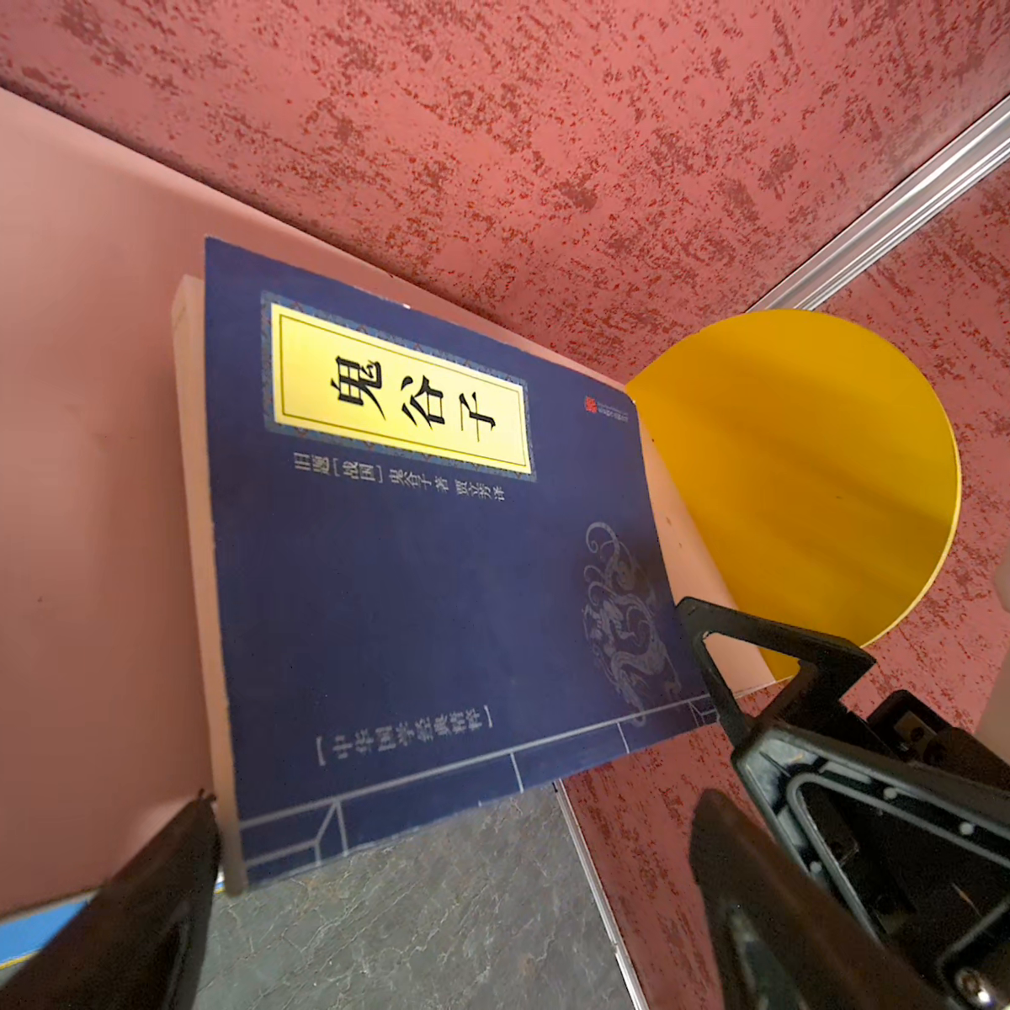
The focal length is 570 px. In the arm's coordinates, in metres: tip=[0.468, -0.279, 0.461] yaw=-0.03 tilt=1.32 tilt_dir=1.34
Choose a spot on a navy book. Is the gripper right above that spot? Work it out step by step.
Navy book: pixel (448, 650)
Where the gripper would land: (369, 860)
Offset right in the picture ≈ 0.014 m
Offset up in the picture ≈ 0.046 m
Picture right, in the arm's axes = (cos(yaw), sin(yaw)) = (cos(-0.03), sin(-0.03)) = (1.000, -0.030)
Picture up, in the arm's axes = (-sin(yaw), cos(yaw)) = (0.030, 1.000)
Move = offset right × picture right + offset up × picture up = 0.014 × (1.000, -0.030) + 0.046 × (0.030, 1.000) = (0.015, 0.046) m
New position = tip + move = (0.468, -0.279) + (0.015, 0.046) = (0.483, -0.233) m
Length of the move = √(0.015² + 0.046²) = 0.048 m
Lined up (within 0.02 m)? 0.048 ≥ 0.02, so no
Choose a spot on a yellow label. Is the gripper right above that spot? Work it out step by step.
Yellow label: pixel (358, 387)
Where the gripper would land: (369, 860)
Offset right in the picture ≈ -0.029 m
Offset up in the picture ≈ 0.100 m
Picture right, in the arm's axes = (cos(yaw), sin(yaw)) = (cos(-0.03), sin(-0.03)) = (1.000, -0.030)
Picture up, in the arm's axes = (-sin(yaw), cos(yaw)) = (0.030, 1.000)
Move = offset right × picture right + offset up × picture up = -0.029 × (1.000, -0.030) + 0.100 × (0.030, 1.000) = (-0.026, 0.101) m
New position = tip + move = (0.468, -0.279) + (-0.026, 0.101) = (0.442, -0.178) m
Length of the move = √((-0.026)² + 0.101²) = 0.104 m
Lined up (within 0.02 m)? 0.104 ≥ 0.02, so no
